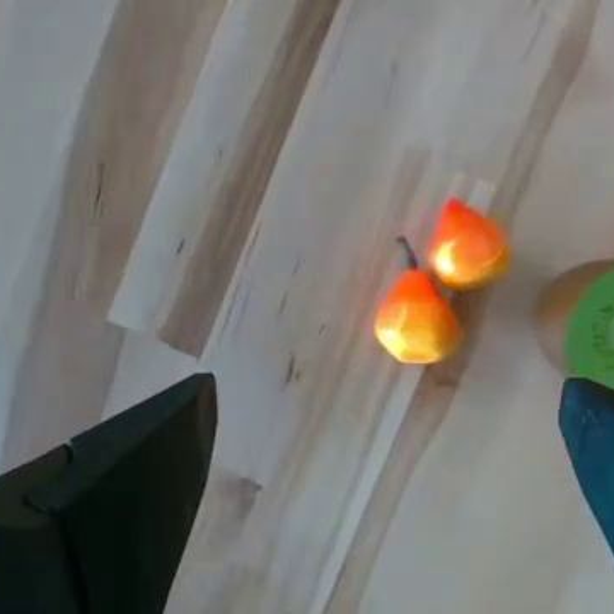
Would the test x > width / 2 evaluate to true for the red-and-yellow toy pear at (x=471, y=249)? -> yes
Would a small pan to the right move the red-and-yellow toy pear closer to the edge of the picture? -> no
